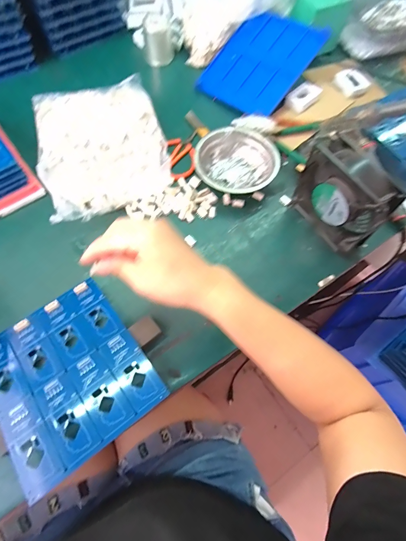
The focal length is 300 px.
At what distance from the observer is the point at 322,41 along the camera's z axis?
1.766 ft

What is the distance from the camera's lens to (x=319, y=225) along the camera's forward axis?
45.9cm

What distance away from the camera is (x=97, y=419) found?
1.053 ft

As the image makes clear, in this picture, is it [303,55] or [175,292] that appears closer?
[175,292]

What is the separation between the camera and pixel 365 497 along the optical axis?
0.693 ft

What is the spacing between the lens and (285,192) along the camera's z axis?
0.486m

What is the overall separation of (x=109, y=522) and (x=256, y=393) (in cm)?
97.6

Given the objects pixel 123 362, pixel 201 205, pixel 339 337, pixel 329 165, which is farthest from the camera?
pixel 339 337

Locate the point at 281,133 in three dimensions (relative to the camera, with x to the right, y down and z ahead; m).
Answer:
(0.138, -0.242, 0.534)

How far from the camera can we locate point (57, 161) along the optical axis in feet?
1.535

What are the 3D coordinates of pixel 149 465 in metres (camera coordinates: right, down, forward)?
(-0.078, 0.281, 0.436)

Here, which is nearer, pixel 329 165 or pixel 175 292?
pixel 175 292

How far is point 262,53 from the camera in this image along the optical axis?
0.576 metres

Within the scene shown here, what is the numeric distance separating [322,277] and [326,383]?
0.567 ft

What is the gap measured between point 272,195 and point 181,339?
268 mm

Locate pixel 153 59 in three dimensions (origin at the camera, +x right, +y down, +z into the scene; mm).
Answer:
(-104, -440, 634)

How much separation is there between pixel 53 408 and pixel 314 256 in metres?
0.384

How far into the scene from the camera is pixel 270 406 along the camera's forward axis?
1.094 m

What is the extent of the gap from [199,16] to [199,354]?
0.632m

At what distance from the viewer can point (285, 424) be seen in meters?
1.049

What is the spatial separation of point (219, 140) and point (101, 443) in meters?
0.450

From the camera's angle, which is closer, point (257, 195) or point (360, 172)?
point (360, 172)

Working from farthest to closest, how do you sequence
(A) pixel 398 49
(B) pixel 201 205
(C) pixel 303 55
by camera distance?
(A) pixel 398 49, (C) pixel 303 55, (B) pixel 201 205
